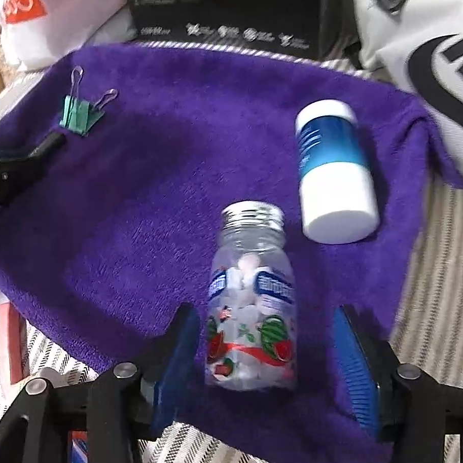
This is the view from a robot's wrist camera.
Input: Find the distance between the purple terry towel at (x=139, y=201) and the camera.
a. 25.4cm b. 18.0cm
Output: b
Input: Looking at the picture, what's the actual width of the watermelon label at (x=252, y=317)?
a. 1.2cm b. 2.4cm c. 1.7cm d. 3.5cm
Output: d
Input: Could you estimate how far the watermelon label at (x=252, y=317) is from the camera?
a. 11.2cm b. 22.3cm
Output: a
